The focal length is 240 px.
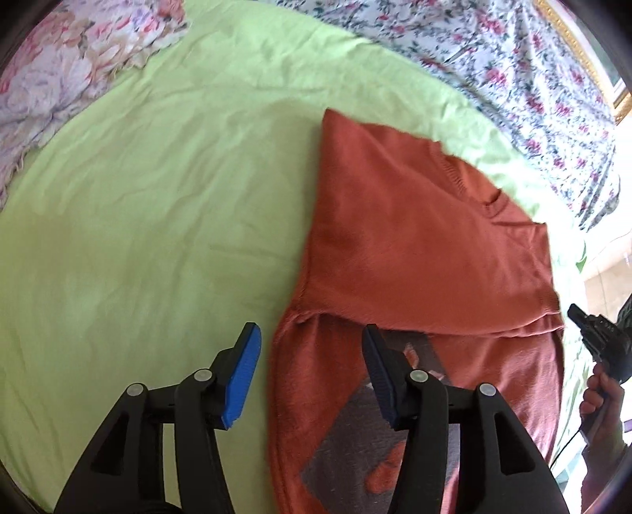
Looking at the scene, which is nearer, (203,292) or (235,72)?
(203,292)

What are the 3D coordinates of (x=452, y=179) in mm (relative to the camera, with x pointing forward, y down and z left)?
(243, -102, -168)

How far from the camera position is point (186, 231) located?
15.3cm

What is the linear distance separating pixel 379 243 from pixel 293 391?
0.389 feet

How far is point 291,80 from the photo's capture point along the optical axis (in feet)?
0.80

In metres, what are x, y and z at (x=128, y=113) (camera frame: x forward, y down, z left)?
(0.171, -0.168, 0.203)

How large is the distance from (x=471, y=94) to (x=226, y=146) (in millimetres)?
387

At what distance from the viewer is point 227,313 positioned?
0.471ft

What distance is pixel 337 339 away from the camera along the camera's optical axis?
155mm

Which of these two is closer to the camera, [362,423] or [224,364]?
[224,364]

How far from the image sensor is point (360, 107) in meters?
0.25

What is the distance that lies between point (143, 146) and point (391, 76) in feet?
1.00

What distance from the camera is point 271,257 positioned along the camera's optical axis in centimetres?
16.5

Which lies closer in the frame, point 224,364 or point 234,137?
point 224,364

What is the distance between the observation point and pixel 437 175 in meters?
0.23

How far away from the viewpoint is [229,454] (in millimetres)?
109

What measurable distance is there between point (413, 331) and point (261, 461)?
14.2 centimetres

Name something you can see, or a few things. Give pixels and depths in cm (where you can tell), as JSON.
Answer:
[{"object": "orange motif", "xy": [383, 476]}, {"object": "frilled floral pillow", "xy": [71, 67]}, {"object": "orange knit sweater", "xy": [414, 245], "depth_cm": 18.0}, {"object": "lime-green sheet", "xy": [158, 198], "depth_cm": 15.4}]
